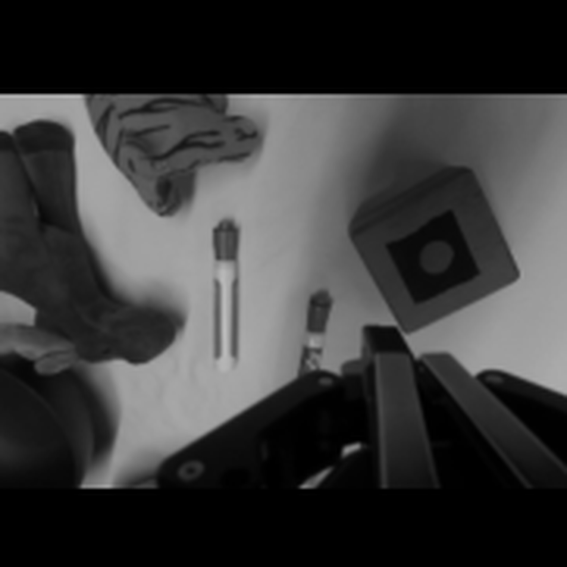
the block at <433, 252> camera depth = 0.250 m
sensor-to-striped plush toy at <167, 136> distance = 0.219 m
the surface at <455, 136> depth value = 0.264 m
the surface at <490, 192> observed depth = 0.271 m
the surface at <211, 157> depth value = 0.235 m
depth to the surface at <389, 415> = 0.085 m
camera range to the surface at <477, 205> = 0.238 m
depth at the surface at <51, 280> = 0.276 m
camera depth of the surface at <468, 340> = 0.301 m
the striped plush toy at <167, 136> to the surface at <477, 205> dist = 0.193 m
